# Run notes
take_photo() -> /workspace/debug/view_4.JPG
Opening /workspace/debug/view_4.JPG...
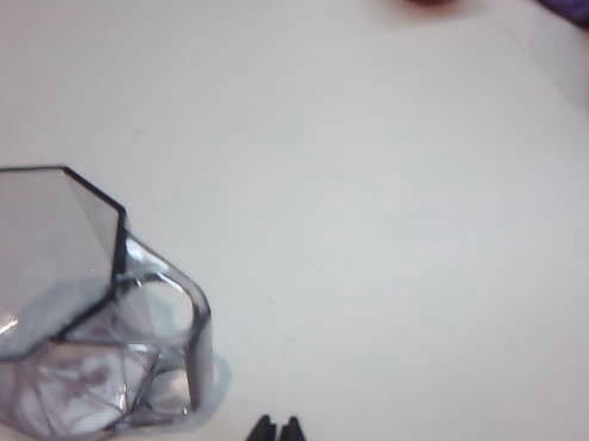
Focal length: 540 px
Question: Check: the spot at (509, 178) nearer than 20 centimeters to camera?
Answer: no

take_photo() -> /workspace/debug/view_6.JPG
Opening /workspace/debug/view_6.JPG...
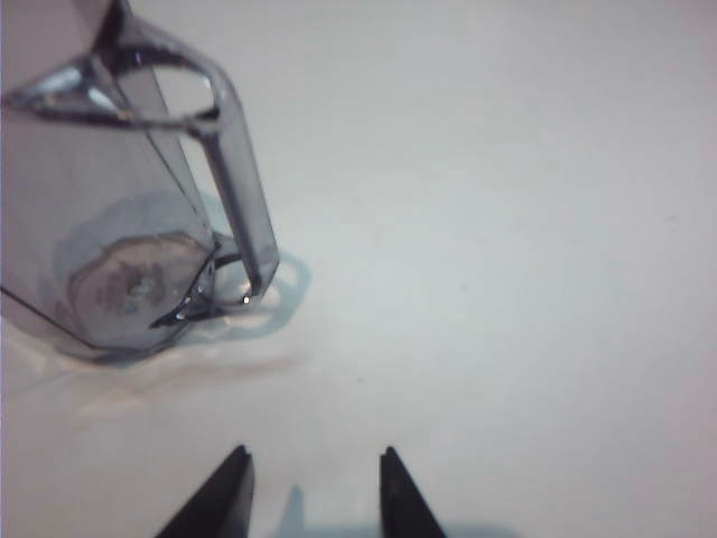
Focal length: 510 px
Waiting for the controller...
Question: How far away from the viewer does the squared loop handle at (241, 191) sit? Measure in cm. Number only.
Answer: 13.2

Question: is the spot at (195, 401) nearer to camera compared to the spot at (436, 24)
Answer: yes

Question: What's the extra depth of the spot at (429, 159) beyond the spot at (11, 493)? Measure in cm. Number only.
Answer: 8.0

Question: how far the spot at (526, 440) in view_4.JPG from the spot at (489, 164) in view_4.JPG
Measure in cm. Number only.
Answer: 18.1

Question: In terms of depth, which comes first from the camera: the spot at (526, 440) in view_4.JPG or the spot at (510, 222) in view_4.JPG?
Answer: spot at (526, 440) in view_4.JPG

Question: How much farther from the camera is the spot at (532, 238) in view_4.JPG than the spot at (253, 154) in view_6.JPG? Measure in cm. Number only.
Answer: 7.1

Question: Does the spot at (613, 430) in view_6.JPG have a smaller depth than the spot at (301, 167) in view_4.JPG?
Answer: yes

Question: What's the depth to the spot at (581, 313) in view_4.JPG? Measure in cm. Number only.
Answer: 28.7

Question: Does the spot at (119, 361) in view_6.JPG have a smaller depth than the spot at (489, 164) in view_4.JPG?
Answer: yes

